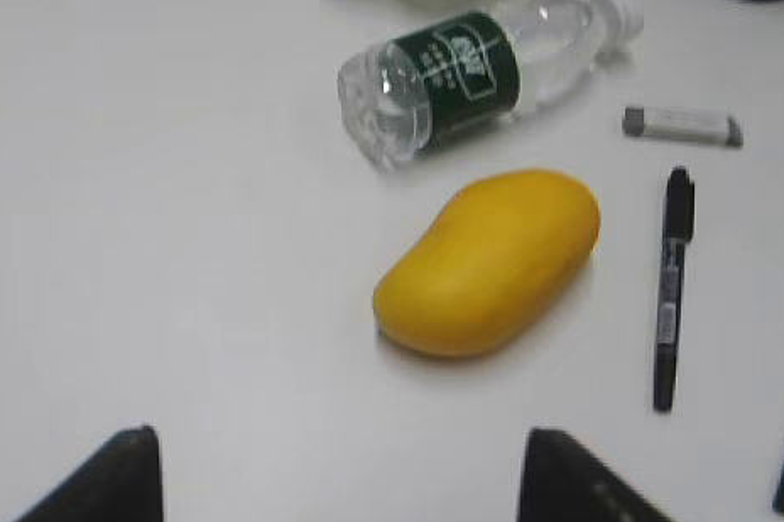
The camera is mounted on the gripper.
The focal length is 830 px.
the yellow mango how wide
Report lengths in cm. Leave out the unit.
6.2
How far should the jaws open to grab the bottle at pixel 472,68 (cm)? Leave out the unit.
5.4
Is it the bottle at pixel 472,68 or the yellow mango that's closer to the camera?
yellow mango
